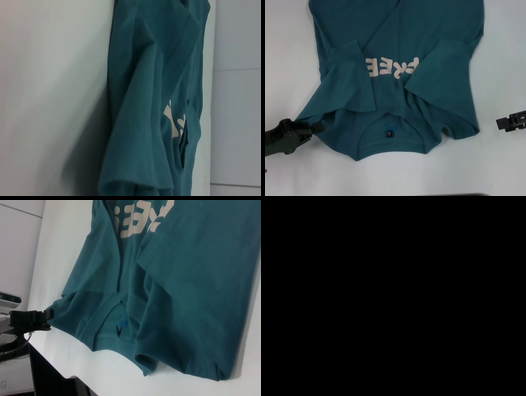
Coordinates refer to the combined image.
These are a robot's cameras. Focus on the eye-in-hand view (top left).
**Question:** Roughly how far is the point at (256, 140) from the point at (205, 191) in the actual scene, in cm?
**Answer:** 25.2 centimetres

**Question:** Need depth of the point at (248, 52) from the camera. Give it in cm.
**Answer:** 109.2 centimetres

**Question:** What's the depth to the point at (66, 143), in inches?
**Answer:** 7.1 inches

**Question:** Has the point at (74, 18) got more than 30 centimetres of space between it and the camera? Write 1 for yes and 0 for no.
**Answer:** 0

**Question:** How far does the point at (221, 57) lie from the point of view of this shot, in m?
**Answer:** 1.113 metres

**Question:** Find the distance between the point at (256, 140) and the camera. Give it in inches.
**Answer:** 37.5 inches

